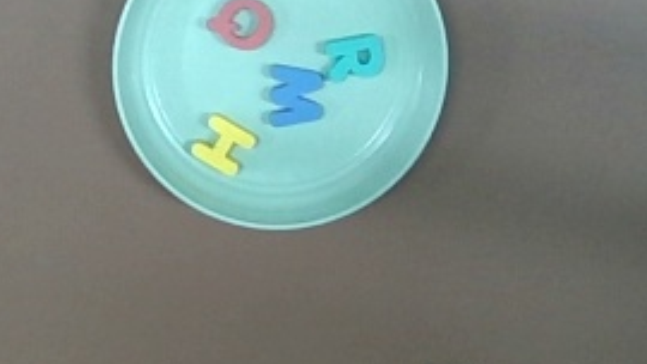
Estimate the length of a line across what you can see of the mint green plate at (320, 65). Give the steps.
True size ≈ 20.0 cm
Edges: (113, 65), (446, 65)
Apparent size = 446 - 113 = 333 px
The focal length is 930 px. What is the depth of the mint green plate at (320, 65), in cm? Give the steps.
Distance from the camera = focal length · true size / apparent size = 930 · 20.0 / 333 = 55.9 cm
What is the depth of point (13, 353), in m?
0.616
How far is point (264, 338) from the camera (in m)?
0.617
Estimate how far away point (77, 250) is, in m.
0.603
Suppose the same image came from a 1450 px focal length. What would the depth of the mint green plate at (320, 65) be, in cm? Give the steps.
Distance from the camera = focal length · true size / apparent size = 1450 · 20.0 / 333 = 87.1 cm
